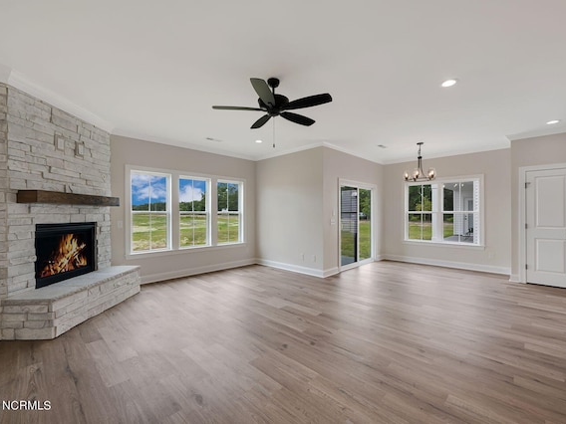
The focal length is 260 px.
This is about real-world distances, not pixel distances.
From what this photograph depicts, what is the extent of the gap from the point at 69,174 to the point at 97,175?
0.55 m

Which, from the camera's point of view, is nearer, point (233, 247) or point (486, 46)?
point (486, 46)

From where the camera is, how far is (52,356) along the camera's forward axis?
97.1 inches

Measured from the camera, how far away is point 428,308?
3.72 meters

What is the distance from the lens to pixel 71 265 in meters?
3.74

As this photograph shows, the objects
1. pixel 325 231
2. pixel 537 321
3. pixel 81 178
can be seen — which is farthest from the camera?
pixel 325 231

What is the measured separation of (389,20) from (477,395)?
2.90 m

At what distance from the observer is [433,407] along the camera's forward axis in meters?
1.83

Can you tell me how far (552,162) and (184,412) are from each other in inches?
264

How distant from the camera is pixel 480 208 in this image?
19.8 ft

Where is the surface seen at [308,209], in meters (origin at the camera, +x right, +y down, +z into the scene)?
(0.56, -0.05, 5.71)

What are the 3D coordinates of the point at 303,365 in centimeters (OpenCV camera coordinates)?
(18, 137, 233)

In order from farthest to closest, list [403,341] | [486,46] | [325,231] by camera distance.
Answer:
[325,231] > [403,341] > [486,46]

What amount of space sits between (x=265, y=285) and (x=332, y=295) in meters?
1.27

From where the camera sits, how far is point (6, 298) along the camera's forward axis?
281 cm

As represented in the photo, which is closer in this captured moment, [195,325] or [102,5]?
[102,5]

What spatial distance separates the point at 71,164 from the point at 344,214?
5.31 meters

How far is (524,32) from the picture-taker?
2105 mm

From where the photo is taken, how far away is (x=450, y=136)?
201 inches

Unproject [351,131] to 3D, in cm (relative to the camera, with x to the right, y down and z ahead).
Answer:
(125, -146, 477)

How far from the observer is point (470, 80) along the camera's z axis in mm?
2871

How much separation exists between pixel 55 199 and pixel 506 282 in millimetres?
7507

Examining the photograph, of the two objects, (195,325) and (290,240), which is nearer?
(195,325)
